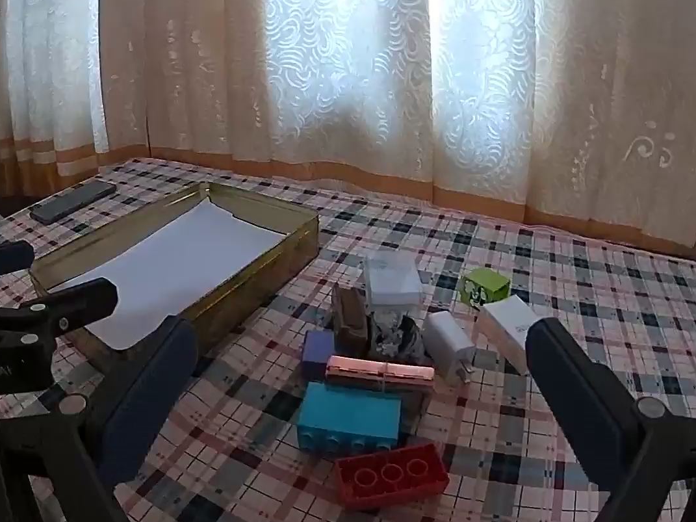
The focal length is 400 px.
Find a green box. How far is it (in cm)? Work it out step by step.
Pixel: (483, 286)
Edges: (457, 293), (508, 278)
Span in pixels = √((508 - 457)² + (293 - 278)²) = 53 px
Actual span ≈ 5.4 cm
Distance = focal length × actual span / span in pixels = 400 × 5.4 / 53 = 40.8 cm
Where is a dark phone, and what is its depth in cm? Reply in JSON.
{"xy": [57, 207], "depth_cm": 51.7}
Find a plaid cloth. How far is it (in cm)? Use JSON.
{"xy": [242, 518], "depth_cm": 17.6}
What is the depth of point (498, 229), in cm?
55.4
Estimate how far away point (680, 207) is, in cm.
46.7
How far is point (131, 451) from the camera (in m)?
0.061
